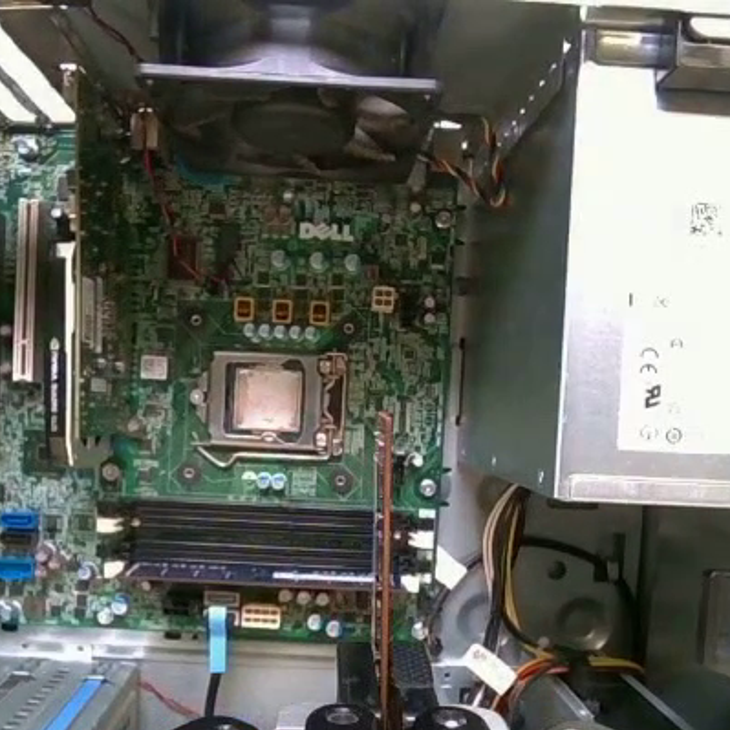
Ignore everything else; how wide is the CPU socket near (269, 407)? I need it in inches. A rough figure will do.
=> 2
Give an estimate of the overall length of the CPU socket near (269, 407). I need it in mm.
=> 72
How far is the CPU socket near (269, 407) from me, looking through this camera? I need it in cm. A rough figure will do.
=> 35
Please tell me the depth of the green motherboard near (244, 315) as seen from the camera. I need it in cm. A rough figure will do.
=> 35
